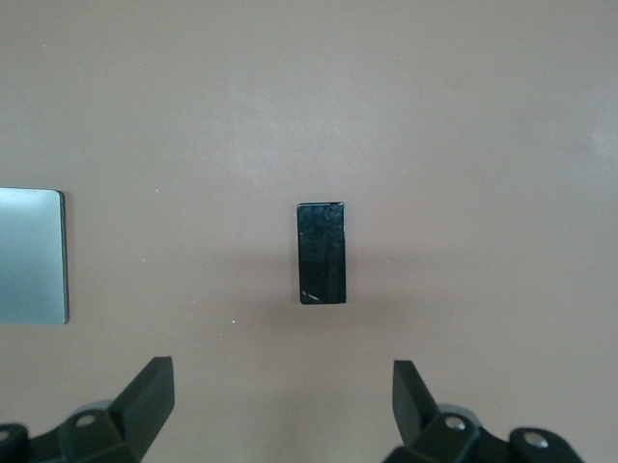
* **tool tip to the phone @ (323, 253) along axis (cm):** 41.2
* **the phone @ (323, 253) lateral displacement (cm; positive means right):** +3.2
